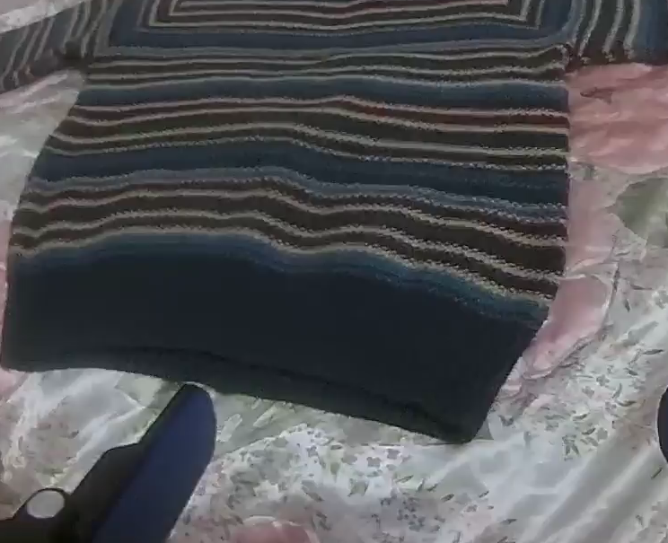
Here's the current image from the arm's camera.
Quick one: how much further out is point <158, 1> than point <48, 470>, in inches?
10.6 in behind.
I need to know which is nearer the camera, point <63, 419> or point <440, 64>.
Point <63, 419>, it seems.
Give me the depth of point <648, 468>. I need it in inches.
It's roughly 10.8 in from the lens.
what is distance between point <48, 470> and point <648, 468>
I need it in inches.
My estimate is 15.9 in.
